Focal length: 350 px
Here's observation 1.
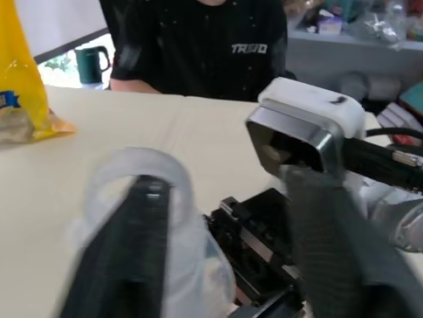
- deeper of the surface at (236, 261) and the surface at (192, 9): surface at (192, 9)
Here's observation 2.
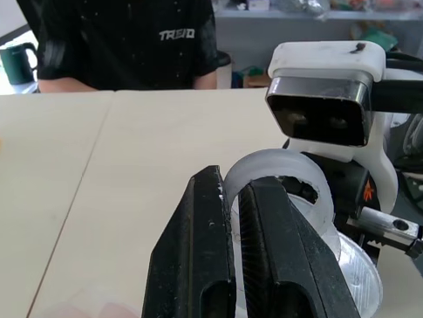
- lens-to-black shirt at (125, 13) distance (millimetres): 828
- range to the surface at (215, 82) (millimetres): 1016
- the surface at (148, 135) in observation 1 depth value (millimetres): 552
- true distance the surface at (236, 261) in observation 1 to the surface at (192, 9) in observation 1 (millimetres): 803
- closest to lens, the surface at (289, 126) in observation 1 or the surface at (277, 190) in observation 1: surface at (289, 126) in observation 1
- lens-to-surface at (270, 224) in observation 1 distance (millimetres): 181
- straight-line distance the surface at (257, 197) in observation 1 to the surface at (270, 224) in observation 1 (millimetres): 25
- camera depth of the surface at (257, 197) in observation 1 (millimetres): 202
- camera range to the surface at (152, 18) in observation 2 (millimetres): 848
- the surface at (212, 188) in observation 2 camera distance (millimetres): 82
